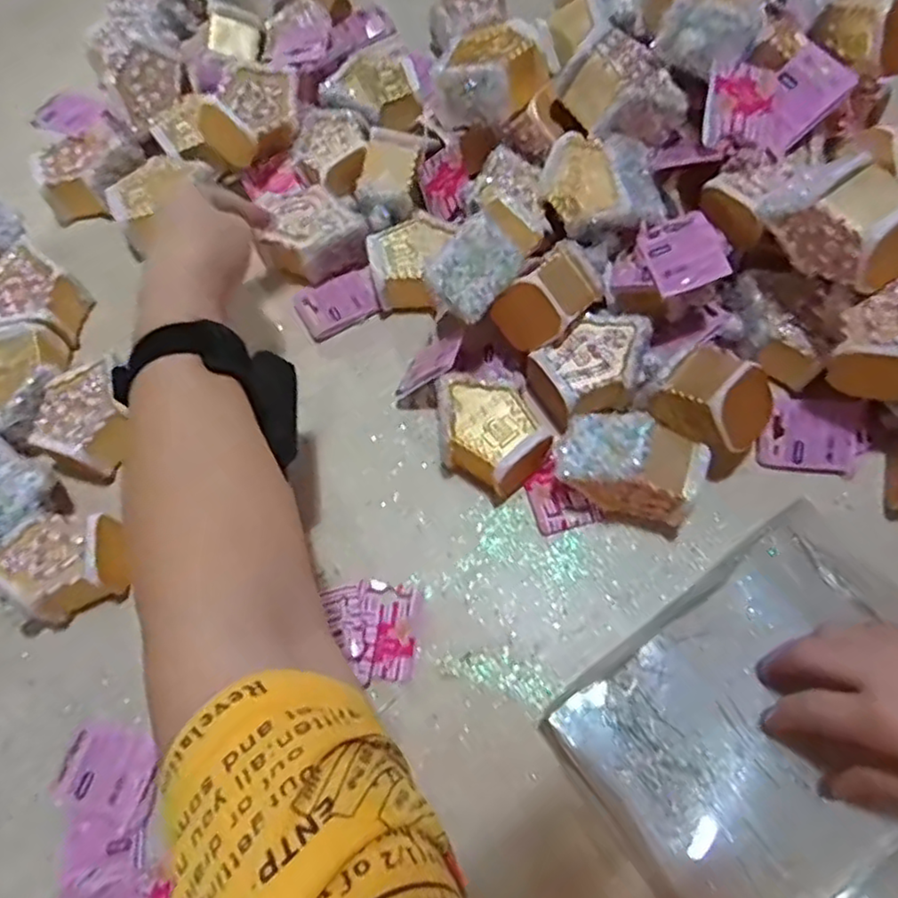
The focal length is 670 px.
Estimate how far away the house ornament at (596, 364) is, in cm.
46.8
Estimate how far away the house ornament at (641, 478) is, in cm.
43.0
